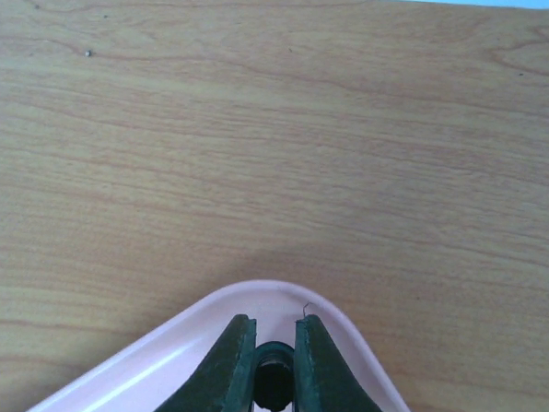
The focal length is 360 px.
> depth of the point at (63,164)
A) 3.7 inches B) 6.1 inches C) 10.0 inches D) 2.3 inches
B
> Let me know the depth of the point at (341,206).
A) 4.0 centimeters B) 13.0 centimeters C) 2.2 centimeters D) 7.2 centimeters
B
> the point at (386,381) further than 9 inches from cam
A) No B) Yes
A
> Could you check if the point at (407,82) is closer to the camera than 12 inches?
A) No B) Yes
B
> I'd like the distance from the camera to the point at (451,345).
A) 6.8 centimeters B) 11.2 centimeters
B
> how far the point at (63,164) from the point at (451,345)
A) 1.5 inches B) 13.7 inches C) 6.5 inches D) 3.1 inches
C
